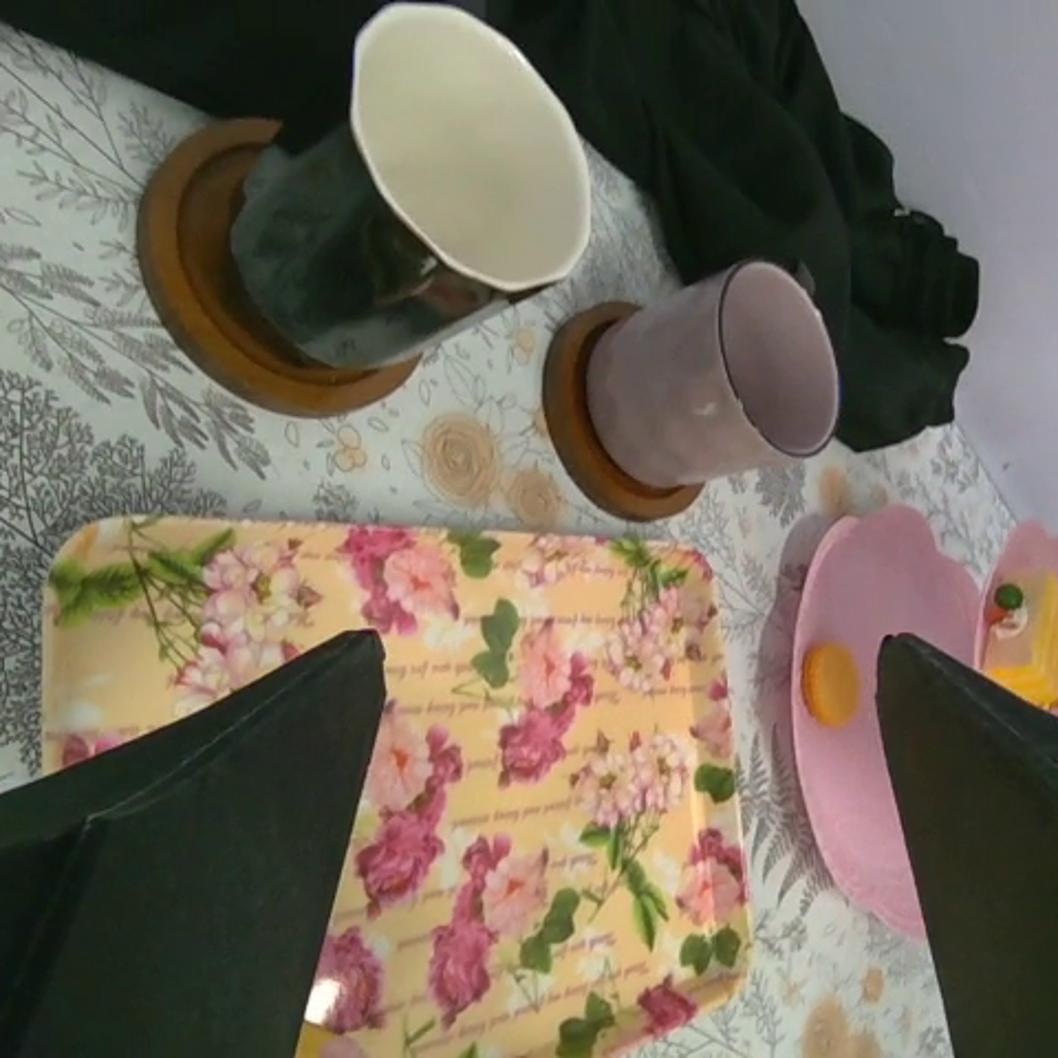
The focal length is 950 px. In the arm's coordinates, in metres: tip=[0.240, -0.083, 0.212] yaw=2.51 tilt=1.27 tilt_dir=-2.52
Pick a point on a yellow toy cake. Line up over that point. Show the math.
Yellow toy cake: pixel (1028, 616)
Going straight down, the gripper lands at: (158, 722)
Error right in the image ≈ 0.378 m
Error up in the image ≈ 0.069 m
Image right, in the arm's axes = (cos(yaw), sin(yaw)) = (cos(2.51), sin(2.51)) = (-0.807, 0.590)
Image up, in the arm's axes = (-sin(yaw), cos(yaw)) = (-0.590, -0.807)
Move = error right × image right + error up × image up = 0.378 × (-0.807, 0.590) + 0.069 × (-0.590, -0.807) = (-0.346, 0.167) m
Goal = tip + move = (0.240, -0.083) + (-0.346, 0.167) = (-0.106, 0.084) m
Distance to move = √((-0.346)² + 0.167²) = 0.384 m
Lined up to begin with (within 0.02 m)? 0.384 ≥ 0.02, so no
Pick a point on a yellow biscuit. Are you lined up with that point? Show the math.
Yellow biscuit: pixel (832, 682)
Going straight down, the gripper lands at: (158, 722)
Error right in the image ≈ 0.364 m
Error up in the image ≈ 0.042 m
Image right, in the arm's axes = (cos(yaw), sin(yaw)) = (cos(2.51), sin(2.51)) = (-0.807, 0.590)
Image up, in the arm's axes = (-sin(yaw), cos(yaw)) = (-0.590, -0.807)
Move = error right × image right + error up × image up = 0.364 × (-0.807, 0.590) + 0.042 × (-0.590, -0.807) = (-0.319, 0.181) m
Goal = tip + move = (0.240, -0.083) + (-0.319, 0.181) = (-0.079, 0.098) m
Distance to move = √((-0.319)² + 0.181²) = 0.367 m
Lined up (within 0.02 m)? 0.367 ≥ 0.02, so no
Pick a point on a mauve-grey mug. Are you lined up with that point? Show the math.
Mauve-grey mug: pixel (715, 395)
Going straight down, the gripper lands at: (158, 722)
Error right in the image ≈ 0.168 m
Error up in the image ≈ 0.136 m
Image right, in the arm's axes = (cos(yaw), sin(yaw)) = (cos(2.51), sin(2.51)) = (-0.807, 0.590)
Image up, in the arm's axes = (-sin(yaw), cos(yaw)) = (-0.590, -0.807)
Move = error right × image right + error up × image up = 0.168 × (-0.807, 0.590) + 0.136 × (-0.590, -0.807) = (-0.216, -0.011) m
Goal = tip + move = (0.240, -0.083) + (-0.216, -0.011) = (0.024, -0.094) m
Distance to move = √((-0.216)² + (-0.011)²) = 0.216 m
Lined up (within 0.02 m)? 0.216 ≥ 0.02, so no
